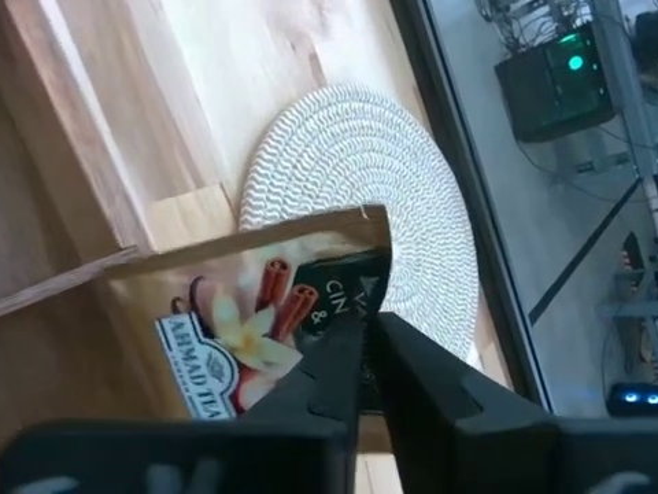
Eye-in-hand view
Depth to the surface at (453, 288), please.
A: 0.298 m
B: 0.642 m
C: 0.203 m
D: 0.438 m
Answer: A
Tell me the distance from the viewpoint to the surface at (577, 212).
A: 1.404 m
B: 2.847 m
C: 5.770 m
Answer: B
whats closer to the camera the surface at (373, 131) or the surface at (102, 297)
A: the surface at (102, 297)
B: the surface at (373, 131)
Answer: A
